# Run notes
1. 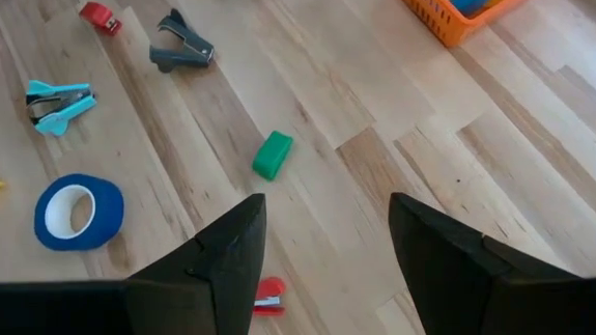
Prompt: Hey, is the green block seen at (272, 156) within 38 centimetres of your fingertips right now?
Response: yes

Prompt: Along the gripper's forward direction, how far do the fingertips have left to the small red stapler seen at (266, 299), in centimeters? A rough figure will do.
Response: 10

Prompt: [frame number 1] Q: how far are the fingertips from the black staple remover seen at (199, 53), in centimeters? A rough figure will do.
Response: 25

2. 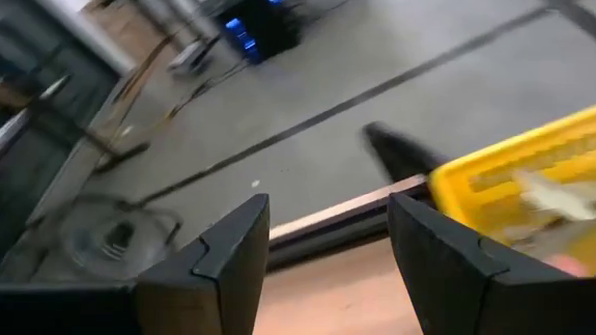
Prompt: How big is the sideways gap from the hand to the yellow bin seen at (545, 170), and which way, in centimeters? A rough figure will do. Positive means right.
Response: 12

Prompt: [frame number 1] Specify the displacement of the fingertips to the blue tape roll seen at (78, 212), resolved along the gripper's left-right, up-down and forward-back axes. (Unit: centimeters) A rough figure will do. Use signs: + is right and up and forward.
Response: (-21, -10, 16)

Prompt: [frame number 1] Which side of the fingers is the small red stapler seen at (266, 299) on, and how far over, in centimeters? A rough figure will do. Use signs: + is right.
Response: -4

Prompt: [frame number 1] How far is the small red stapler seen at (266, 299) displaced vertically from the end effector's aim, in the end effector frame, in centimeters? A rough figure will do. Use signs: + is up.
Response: -14

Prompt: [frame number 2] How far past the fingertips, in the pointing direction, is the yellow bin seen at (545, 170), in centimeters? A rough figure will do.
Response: 7

